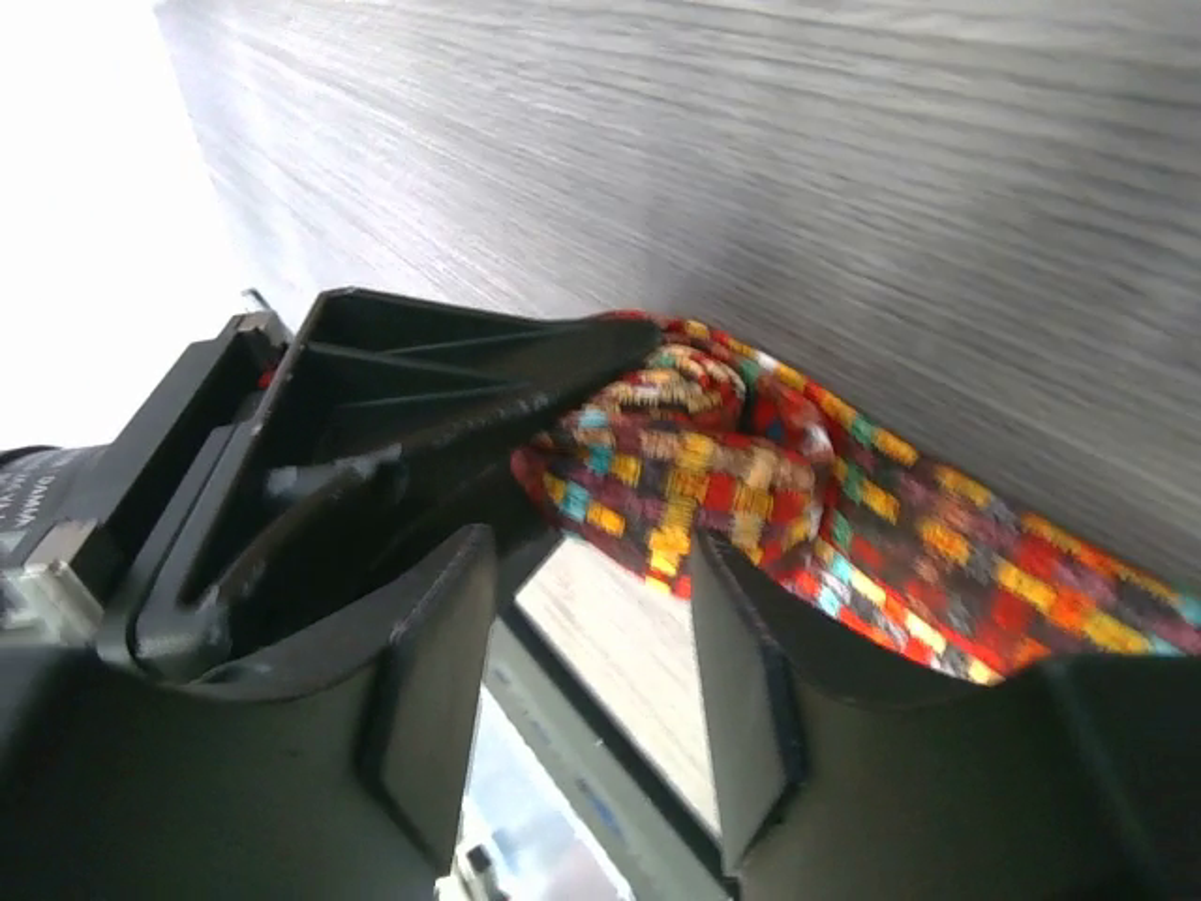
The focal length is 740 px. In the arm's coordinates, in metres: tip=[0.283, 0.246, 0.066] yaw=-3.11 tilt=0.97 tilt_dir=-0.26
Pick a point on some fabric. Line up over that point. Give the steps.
Fabric: pixel (719, 440)
Spot straight below the gripper: (630, 518)
Offset right in the picture: about 0.006 m
Offset up in the picture: about 0.017 m
Picture right, in the arm's axes = (cos(yaw), sin(yaw)) = (cos(-3.11), sin(-3.11)) = (-1.000, -0.032)
Picture up, in the arm's axes = (-sin(yaw), cos(yaw)) = (0.032, -1.000)
Move = offset right * picture right + offset up * picture up = 0.006 * (-1.000, -0.032) + 0.017 * (0.032, -1.000) = (-0.005, -0.017) m
New position = tip + move = (0.283, 0.246) + (-0.005, -0.017) = (0.278, 0.229) m
Length of the move = sqrt((-0.005)^2 + (-0.017)^2) = 0.018 m
Lined up before moving (within 0.02 m)? 0.018 < 0.02, so yes
